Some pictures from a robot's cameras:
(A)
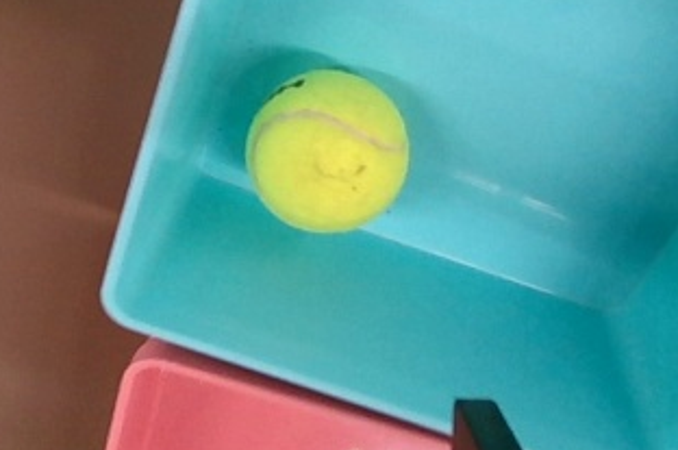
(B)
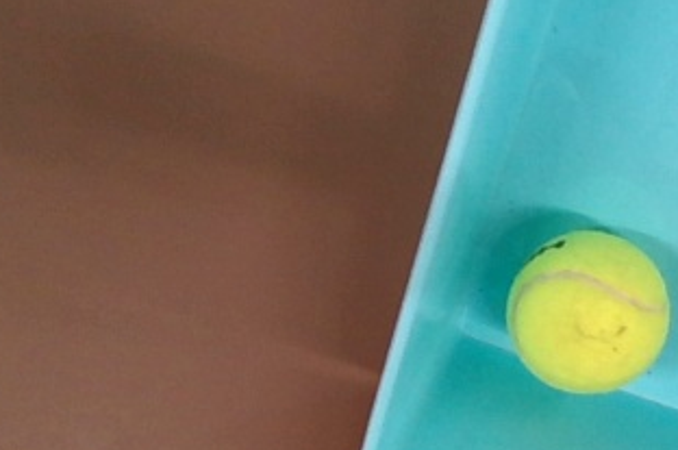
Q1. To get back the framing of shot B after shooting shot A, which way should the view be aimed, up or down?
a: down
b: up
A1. b

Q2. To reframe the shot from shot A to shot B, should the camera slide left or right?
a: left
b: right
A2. a

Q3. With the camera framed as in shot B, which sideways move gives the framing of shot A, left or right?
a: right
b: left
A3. a

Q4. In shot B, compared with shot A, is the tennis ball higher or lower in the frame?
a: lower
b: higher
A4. a

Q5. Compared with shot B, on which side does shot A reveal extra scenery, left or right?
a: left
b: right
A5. b

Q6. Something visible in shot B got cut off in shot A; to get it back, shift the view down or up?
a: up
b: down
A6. a

